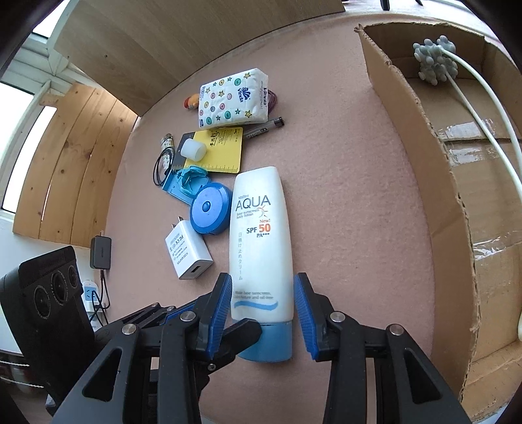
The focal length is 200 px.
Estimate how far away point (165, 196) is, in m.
0.247
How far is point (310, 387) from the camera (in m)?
0.114
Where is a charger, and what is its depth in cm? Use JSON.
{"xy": [189, 258], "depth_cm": 16.6}
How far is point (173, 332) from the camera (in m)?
0.066
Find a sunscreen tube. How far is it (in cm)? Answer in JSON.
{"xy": [261, 241], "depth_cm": 12.8}
